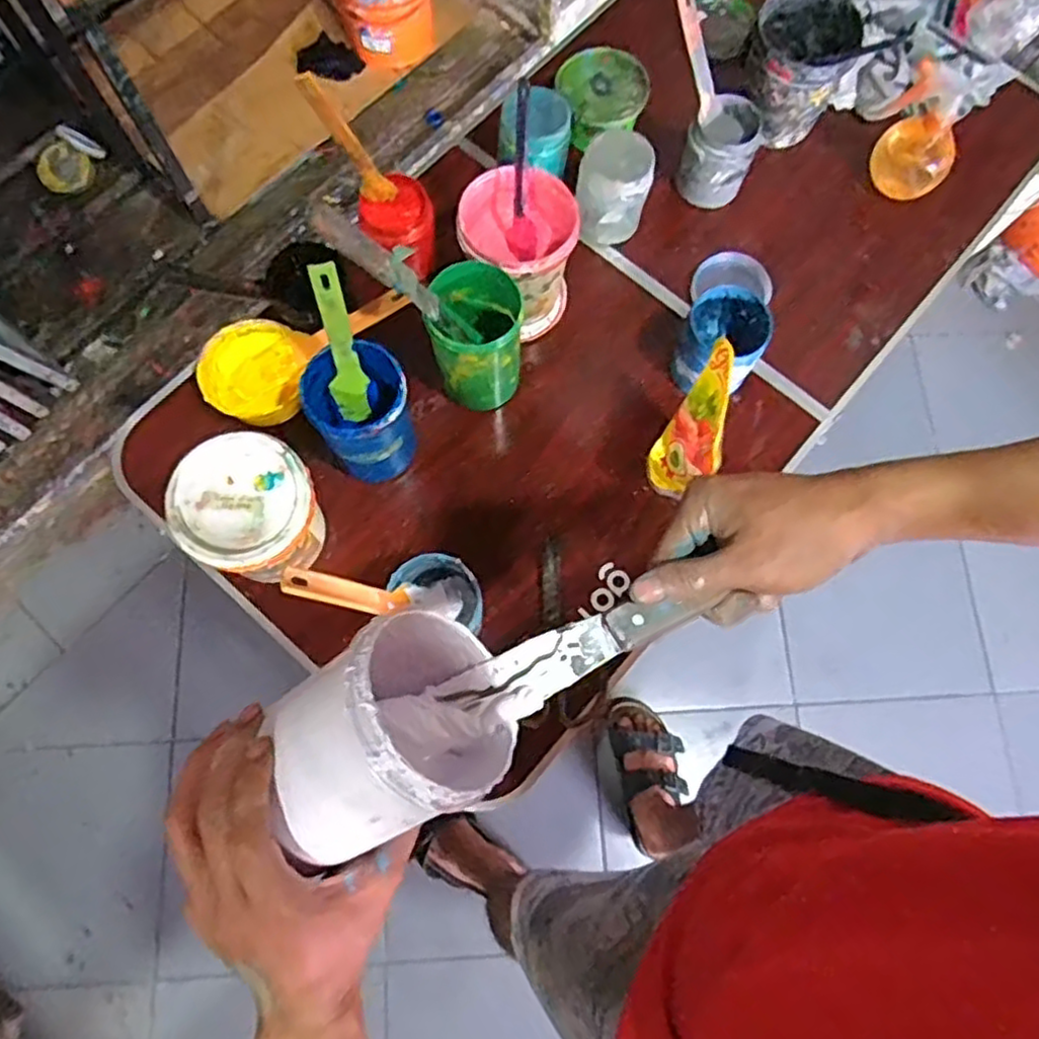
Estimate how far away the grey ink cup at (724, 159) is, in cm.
88.1
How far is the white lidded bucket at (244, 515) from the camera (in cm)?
71.1
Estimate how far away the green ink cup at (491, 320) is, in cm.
77.5
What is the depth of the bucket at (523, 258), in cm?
80.8
